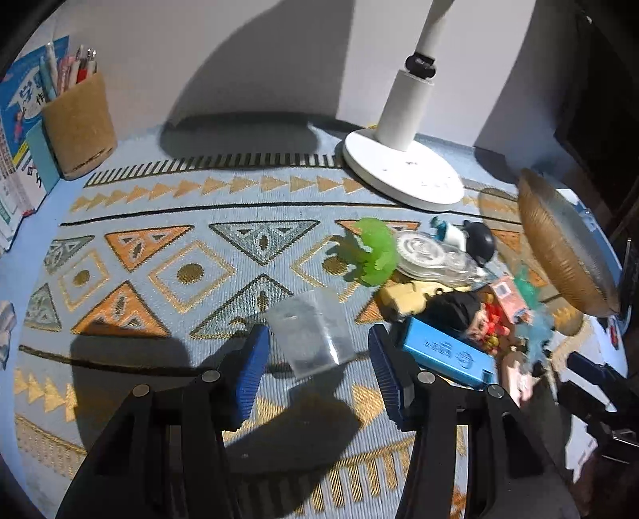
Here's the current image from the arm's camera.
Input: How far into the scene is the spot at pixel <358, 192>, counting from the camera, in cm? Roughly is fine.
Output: roughly 22 cm
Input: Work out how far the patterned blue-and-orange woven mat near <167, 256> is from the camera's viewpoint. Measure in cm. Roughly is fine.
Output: roughly 15 cm
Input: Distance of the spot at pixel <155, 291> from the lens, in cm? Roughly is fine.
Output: roughly 13 cm
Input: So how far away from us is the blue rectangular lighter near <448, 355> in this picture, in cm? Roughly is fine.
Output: roughly 13 cm
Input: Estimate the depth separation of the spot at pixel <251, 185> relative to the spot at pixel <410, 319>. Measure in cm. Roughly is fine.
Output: roughly 6 cm
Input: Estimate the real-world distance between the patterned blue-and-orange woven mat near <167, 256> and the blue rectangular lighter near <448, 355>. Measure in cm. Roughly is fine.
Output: roughly 20 cm
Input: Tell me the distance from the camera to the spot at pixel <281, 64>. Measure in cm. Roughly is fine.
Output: roughly 22 cm
